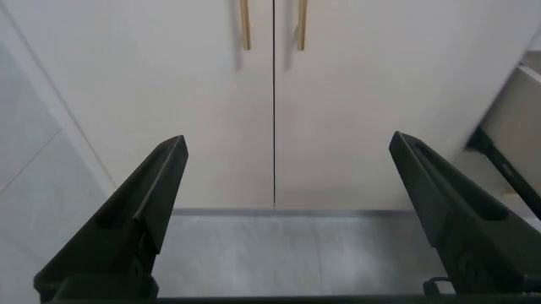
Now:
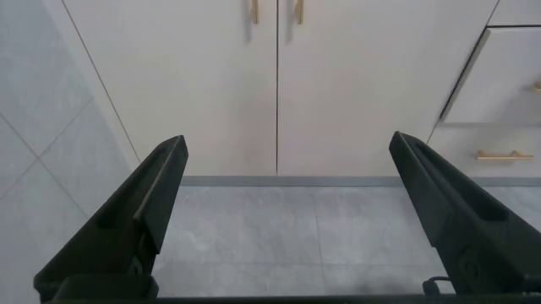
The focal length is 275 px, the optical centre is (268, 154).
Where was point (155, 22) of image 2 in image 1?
[128, 46]
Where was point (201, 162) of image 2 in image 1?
[192, 191]
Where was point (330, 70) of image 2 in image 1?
[336, 100]
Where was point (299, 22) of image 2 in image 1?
[300, 48]
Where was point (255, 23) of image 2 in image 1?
[247, 49]
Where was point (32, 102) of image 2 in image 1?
out of view
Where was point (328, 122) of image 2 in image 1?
[333, 155]
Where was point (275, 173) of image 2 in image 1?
[273, 206]
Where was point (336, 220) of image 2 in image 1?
[339, 258]
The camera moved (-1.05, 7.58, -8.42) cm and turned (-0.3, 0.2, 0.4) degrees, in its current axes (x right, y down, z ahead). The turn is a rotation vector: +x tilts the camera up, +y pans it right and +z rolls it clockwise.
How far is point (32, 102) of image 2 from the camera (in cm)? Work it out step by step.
Same point in image 1: out of view, so can't triangulate
Estimated depth ~ 43.9 cm
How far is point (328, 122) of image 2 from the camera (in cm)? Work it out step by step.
Same point in image 1: (333, 155)
Lens distortion: small
With the camera's turn undone = (333, 155) rotated by (0.3, -0.2, -0.4) degrees = (332, 153)
Shift in y = 153 - 122 = 31 px
Pixels from centre = 153 - 154 = -1 px
Depth = (focal length * move down - pixels from centre * move ahead) / shift = (275 * 7.58 - (-1) * (-8.42)) / 31 = (2084.5 - 8.42) / 31 = 2076.08 / 31 = 67.0 cm
